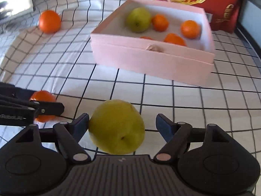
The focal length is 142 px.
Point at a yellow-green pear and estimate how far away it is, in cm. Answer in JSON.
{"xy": [116, 127], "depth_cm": 11.0}
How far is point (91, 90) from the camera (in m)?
0.230
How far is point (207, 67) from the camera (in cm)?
17.4
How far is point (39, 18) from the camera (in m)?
0.351
